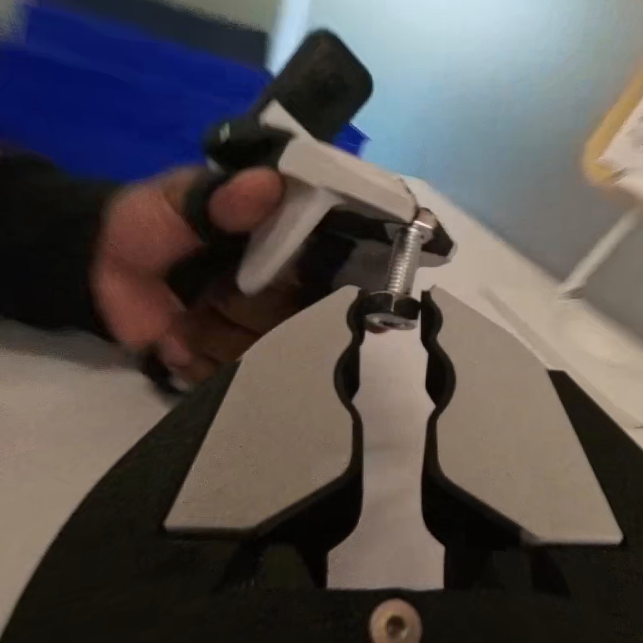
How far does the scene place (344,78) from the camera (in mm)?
239

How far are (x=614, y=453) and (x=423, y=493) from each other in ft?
0.107

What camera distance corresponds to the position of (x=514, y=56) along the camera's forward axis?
63.9 cm

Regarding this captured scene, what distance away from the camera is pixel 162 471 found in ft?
0.246

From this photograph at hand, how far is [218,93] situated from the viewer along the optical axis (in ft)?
1.880

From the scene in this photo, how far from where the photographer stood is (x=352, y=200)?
0.463 ft

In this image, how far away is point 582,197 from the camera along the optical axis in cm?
55.1

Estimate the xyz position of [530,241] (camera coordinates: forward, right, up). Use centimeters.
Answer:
(62.7, 32.7, 12.3)

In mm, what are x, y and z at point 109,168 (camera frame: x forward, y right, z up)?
(395, -165, 126)

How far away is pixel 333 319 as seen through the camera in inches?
4.18

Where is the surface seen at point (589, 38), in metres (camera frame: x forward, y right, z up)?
(0.529, 0.361, 0.378)

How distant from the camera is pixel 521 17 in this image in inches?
24.56

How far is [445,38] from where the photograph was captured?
0.768 meters
